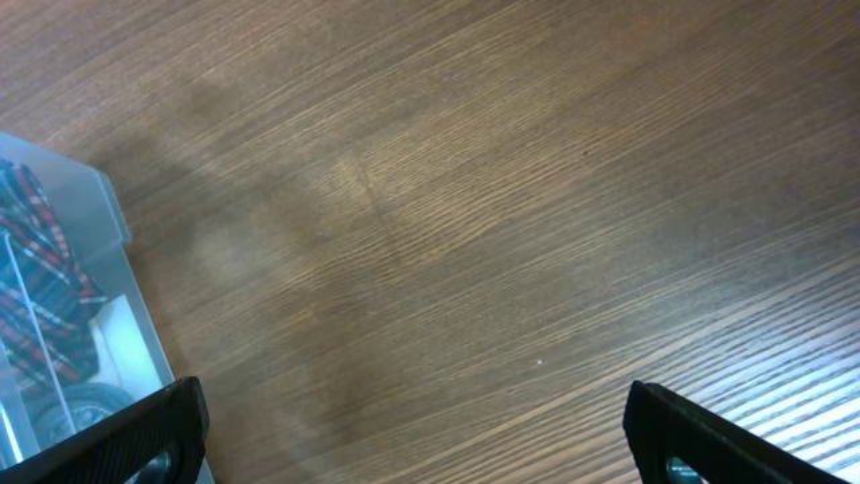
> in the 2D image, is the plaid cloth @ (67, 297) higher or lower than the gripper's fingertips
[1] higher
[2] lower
[1] higher
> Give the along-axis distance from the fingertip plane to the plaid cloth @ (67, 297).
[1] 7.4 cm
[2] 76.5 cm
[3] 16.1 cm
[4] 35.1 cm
[3] 16.1 cm
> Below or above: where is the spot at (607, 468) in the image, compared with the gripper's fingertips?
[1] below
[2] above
[1] below
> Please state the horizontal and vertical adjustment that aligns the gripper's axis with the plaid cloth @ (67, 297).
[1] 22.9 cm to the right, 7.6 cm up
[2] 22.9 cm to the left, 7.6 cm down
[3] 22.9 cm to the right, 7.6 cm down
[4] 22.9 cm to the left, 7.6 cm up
[2] 22.9 cm to the left, 7.6 cm down
